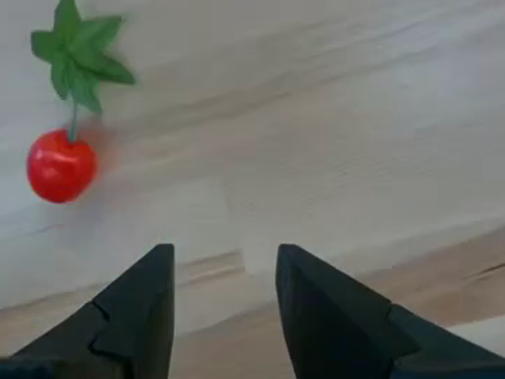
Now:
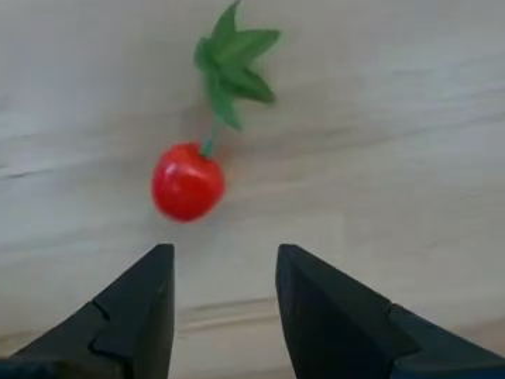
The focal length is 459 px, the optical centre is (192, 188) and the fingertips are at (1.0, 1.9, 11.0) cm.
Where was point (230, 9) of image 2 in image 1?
out of view
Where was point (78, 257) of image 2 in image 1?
out of view
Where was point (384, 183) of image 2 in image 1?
[255, 149]
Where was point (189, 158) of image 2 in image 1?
[57, 145]
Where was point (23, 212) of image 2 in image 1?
out of view
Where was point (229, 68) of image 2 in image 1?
[83, 56]
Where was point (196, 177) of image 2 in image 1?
[65, 161]
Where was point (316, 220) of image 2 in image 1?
[194, 190]
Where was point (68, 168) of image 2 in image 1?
out of view
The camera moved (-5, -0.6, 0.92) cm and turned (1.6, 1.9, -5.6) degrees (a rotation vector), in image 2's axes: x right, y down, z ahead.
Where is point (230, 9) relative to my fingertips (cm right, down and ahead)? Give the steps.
Match in image 1: out of view, so can't triangulate
Depth by eye: about 14.6 cm
Right of the camera = (x - centre x) * depth / focal length = (230 - 192) * 14.6 / 459 = 1.2 cm
Down from the camera = (y - centre y) * depth / focal length = (9 - 188) * 14.6 / 459 = -5.7 cm
Offset = (right, down, depth) - fingertips = (1.2, -5.7, 14.6) - (1.0, 1.9, 11.0) = (0.2, -7.6, 3.6) cm
Is that point where the fingertips would close? no
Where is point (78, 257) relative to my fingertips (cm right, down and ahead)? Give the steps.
Match in image 1: out of view, so can't triangulate
Depth by eye: about 17.4 cm
Right of the camera = (x - centre x) * depth / focal length = (78 - 192) * 17.4 / 459 = -4.3 cm
Down from the camera = (y - centre y) * depth / focal length = (257 - 188) * 17.4 / 459 = 2.6 cm
Offset = (right, down, depth) - fingertips = (-4.3, 2.6, 17.4) - (1.0, 1.9, 11.0) = (-5.3, 0.7, 6.4) cm
Is that point where the fingertips would close? no
